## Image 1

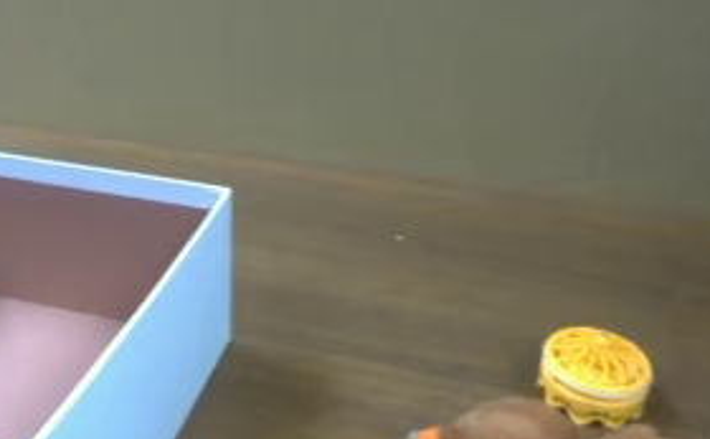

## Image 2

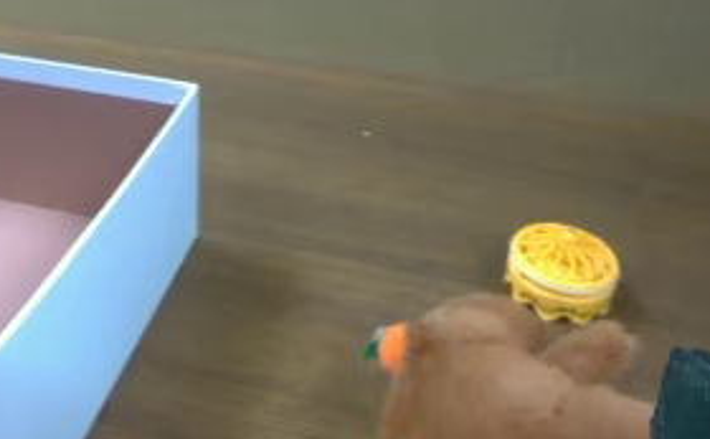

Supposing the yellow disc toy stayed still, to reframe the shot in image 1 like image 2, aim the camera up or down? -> Down.
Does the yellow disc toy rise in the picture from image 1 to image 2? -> Yes.
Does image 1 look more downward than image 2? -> No.
